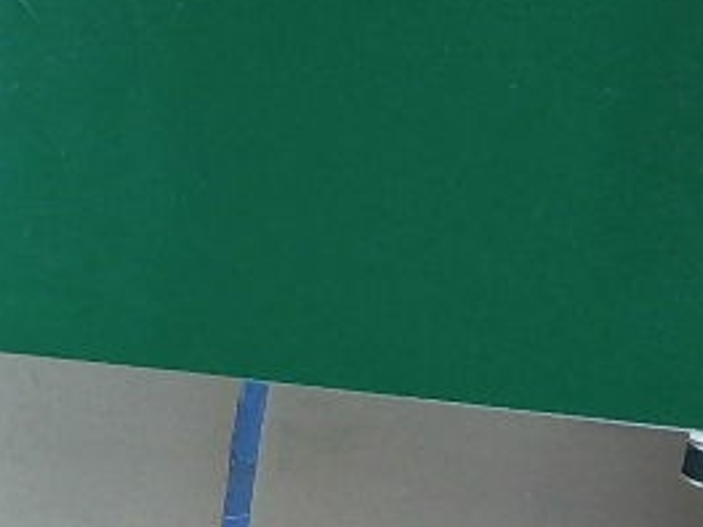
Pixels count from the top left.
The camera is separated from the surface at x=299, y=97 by 37 centimetres.
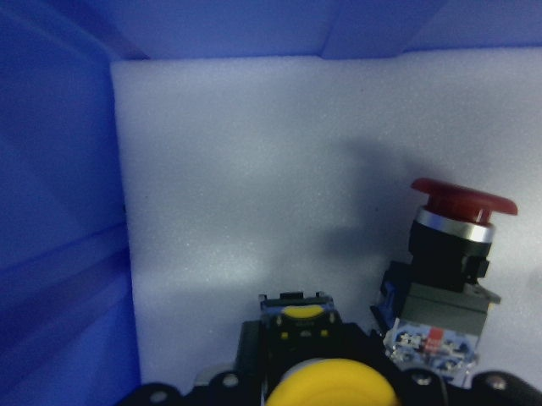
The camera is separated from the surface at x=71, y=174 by 14 centimetres.
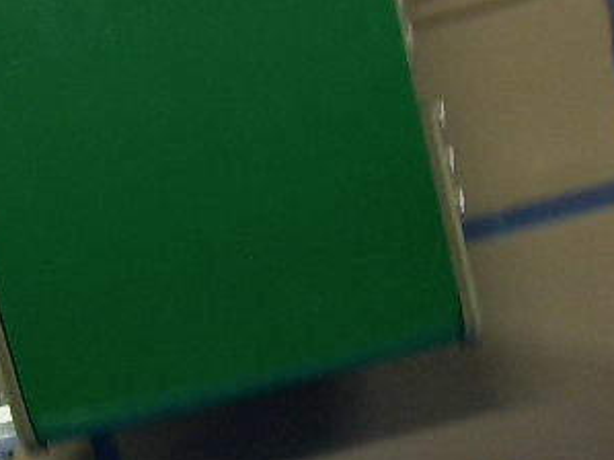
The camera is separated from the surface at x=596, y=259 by 40 centimetres.
